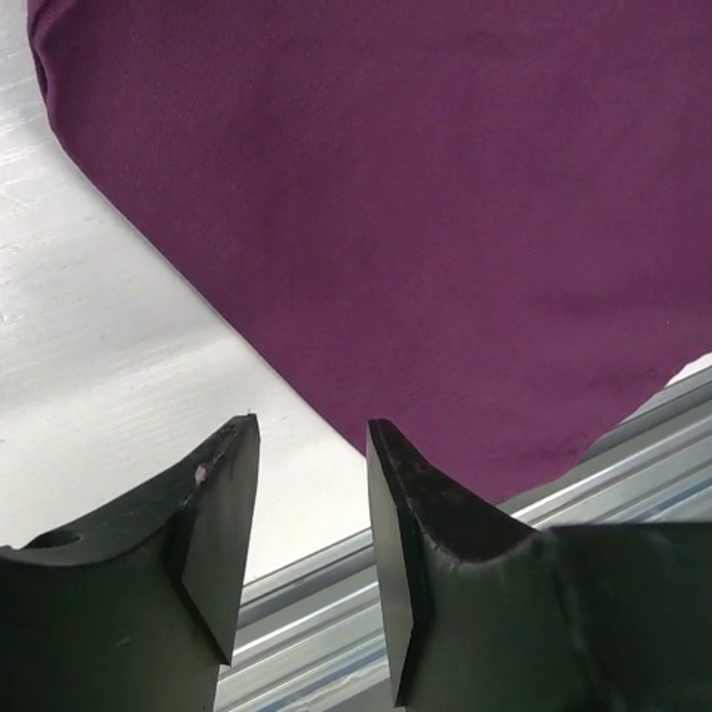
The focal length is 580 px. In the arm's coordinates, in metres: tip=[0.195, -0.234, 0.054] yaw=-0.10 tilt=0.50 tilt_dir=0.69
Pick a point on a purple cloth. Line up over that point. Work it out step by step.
Purple cloth: at (475, 218)
Spot straight below the gripper: (263, 346)
Gap right in the picture ≈ 0.074 m
Gap up in the picture ≈ 0.033 m
Picture right, in the arm's axes = (cos(yaw), sin(yaw)) = (cos(-0.10), sin(-0.10)) = (0.995, -0.100)
Picture up, in the arm's axes = (-sin(yaw), cos(yaw)) = (0.100, 0.995)
Move = gap right × picture right + gap up × picture up = 0.074 × (0.995, -0.100) + 0.033 × (0.100, 0.995) = (0.077, 0.025) m
Goal = tip + move = (0.195, -0.234) + (0.077, 0.025) = (0.272, -0.209) m
Length of the move = √(0.077² + 0.025²) = 0.081 m
Lined up before moving (within 0.02 m)? 0.081 ≥ 0.02, so no
